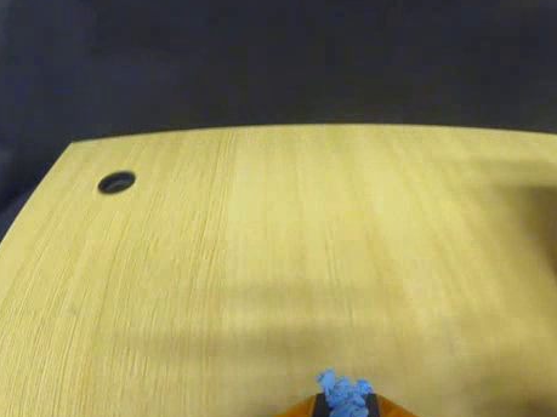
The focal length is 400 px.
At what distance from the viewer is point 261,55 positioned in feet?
1.566

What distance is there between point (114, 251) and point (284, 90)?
329mm

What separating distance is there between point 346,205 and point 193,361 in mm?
241

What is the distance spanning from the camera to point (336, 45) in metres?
0.467

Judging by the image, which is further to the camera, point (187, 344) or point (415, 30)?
point (415, 30)

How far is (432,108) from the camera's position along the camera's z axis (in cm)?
53.9

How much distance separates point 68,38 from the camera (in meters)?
0.409

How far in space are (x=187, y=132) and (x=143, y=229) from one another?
8.73 inches

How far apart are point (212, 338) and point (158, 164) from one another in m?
0.293

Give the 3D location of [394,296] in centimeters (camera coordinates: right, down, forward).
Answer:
(9.8, 8.5, 31.1)

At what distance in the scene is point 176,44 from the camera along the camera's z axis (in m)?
0.451

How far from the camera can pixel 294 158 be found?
0.490 meters

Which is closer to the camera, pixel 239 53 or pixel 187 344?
pixel 187 344

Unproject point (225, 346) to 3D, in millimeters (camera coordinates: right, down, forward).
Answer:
(-44, 118, 280)

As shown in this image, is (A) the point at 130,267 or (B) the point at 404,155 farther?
(B) the point at 404,155

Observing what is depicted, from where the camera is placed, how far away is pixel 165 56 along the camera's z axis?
0.464 m

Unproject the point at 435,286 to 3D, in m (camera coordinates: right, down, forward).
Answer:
(0.132, 0.075, 0.304)

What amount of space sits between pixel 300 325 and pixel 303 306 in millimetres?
21

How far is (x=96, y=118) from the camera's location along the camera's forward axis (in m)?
0.519

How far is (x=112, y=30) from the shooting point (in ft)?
1.373

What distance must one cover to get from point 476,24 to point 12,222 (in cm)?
68.6
